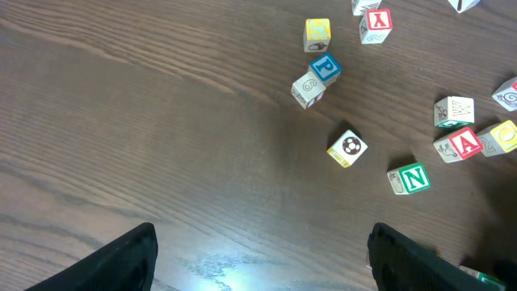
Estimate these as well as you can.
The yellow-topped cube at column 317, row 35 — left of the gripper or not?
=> no
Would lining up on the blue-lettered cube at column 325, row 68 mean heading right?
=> yes
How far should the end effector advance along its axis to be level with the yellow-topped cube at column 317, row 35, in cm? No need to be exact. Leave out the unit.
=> 29
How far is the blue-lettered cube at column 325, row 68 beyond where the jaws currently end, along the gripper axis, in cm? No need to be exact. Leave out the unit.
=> 26
